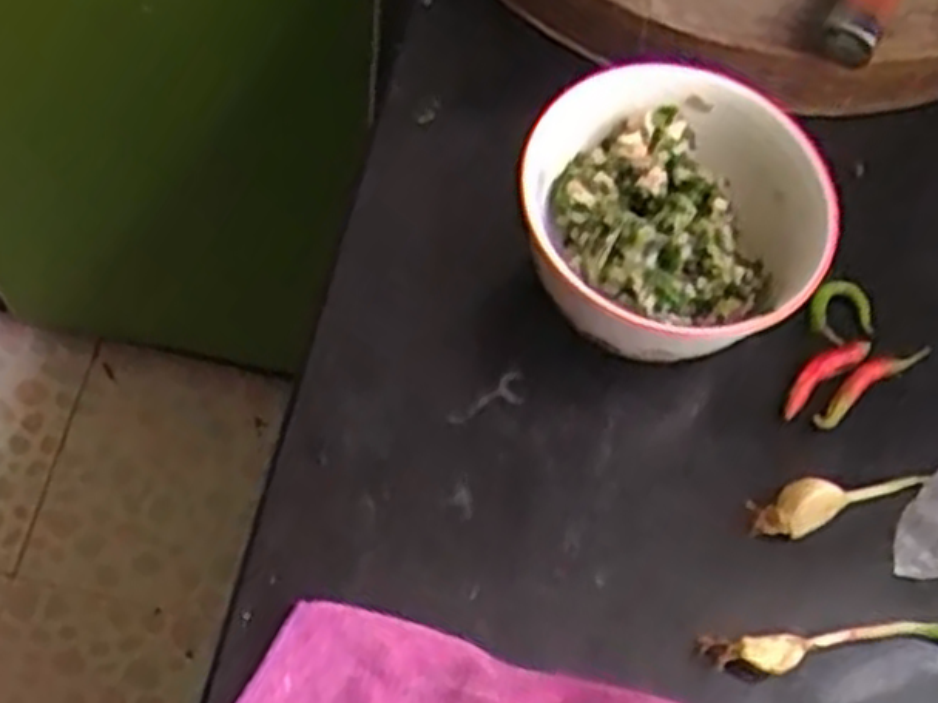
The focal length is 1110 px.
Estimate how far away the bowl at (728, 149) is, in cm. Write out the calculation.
Edges: (520, 211), (839, 211)
True size ≈ 14.0 cm
Apparent size = 839 − 520 = 319 px
Depth = focal length × true size ÷ apparent size = 1110 × 14.0 ÷ 319 = 48.7 cm
